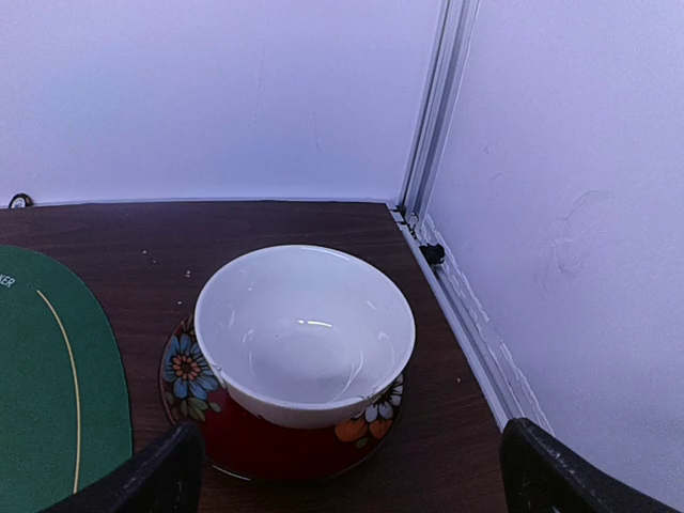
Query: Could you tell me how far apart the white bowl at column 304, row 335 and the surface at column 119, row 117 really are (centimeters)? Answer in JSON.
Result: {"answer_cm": 33.9}
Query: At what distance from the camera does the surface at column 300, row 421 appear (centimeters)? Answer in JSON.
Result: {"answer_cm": 15.8}
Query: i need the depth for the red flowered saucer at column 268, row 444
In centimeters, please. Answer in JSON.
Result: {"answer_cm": 18.4}
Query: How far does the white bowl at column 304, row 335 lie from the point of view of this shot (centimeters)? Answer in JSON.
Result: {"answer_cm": 22.7}
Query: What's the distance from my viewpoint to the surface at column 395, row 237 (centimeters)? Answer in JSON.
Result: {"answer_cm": 39.6}
